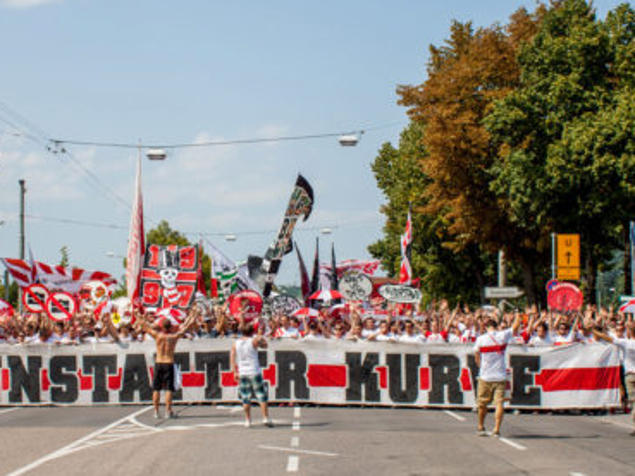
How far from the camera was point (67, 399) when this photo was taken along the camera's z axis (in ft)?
70.7

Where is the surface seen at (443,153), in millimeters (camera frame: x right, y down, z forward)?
(5628, -3792, 42375)

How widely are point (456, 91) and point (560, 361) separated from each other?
978 inches

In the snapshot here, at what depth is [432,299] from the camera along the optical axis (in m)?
62.1

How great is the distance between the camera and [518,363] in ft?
67.6

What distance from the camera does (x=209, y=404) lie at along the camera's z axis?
21464 millimetres

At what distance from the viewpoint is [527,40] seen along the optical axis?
4299 cm

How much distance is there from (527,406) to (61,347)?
10630mm

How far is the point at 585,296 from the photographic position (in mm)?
43946

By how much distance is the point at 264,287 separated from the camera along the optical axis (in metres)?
32.4

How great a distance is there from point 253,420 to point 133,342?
17.2 feet

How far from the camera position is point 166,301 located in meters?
29.0

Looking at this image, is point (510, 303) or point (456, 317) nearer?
point (456, 317)

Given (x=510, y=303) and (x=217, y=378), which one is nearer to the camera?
(x=217, y=378)

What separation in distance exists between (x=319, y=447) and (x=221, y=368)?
27.5 feet

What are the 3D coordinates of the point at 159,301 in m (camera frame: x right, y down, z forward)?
(-4.95, 1.99, 29.00)

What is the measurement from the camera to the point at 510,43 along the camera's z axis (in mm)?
43987

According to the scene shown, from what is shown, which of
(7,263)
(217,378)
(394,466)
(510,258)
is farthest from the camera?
(510,258)

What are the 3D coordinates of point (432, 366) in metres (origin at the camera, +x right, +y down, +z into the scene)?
(2.55, 2.86, 20.94)

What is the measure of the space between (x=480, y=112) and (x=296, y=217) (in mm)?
15749

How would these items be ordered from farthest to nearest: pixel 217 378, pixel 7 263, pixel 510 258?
pixel 510 258 → pixel 7 263 → pixel 217 378

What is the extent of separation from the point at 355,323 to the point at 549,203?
1924 centimetres

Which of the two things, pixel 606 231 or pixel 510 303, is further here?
pixel 510 303
